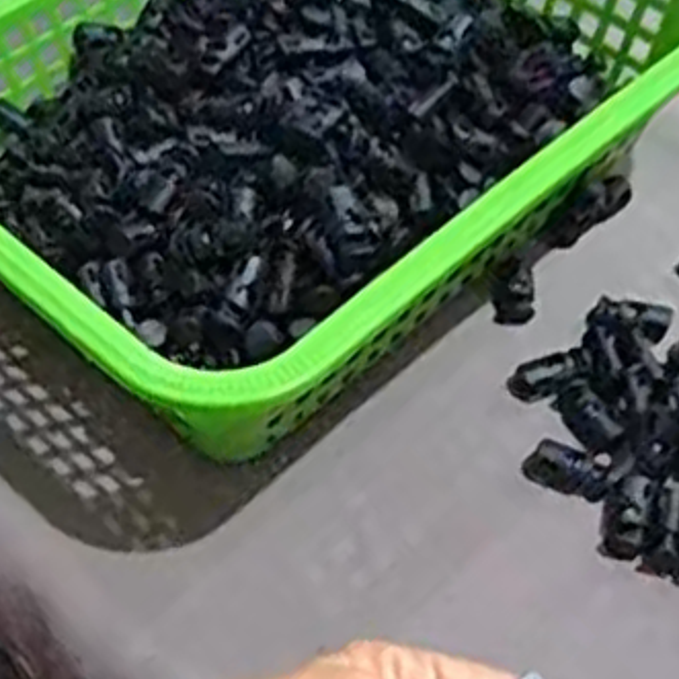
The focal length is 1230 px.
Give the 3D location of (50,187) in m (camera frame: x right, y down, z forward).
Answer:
(-0.109, -0.058, 0.461)

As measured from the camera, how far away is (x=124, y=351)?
1.199 ft

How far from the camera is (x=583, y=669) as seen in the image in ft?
1.301

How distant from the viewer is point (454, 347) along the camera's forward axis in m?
0.475

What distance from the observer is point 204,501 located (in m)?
0.427

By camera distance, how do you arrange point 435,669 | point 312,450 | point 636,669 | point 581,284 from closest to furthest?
point 435,669 < point 636,669 < point 312,450 < point 581,284

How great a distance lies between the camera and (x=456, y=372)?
0.468 meters

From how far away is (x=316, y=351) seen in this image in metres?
0.370

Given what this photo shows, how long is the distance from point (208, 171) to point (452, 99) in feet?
0.305

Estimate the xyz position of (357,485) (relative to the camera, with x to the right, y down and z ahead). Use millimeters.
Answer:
(6, 51, 435)

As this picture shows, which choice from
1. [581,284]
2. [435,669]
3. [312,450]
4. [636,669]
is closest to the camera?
[435,669]

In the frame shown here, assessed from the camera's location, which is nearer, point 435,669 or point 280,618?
point 435,669

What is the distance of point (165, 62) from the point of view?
1.585 feet

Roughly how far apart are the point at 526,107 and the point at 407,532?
0.161 m

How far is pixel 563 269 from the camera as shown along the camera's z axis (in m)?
0.500

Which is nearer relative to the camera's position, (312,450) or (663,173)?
(312,450)

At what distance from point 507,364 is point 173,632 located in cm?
16.4

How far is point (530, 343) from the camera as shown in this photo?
0.475 metres

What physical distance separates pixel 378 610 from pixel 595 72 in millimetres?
218

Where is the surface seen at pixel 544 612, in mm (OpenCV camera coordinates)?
(66, 89, 408)

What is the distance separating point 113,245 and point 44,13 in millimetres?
119

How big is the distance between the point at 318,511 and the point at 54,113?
193 mm

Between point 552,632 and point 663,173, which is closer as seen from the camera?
point 552,632
